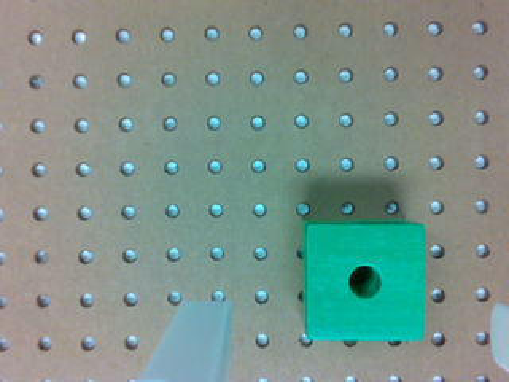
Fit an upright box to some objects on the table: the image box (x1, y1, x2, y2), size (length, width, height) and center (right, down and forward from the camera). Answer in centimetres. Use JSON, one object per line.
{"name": "green wooden block", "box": [304, 221, 425, 341], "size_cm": [5.9, 5.9, 3.2], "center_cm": [5.5, 4.4, 25.7]}

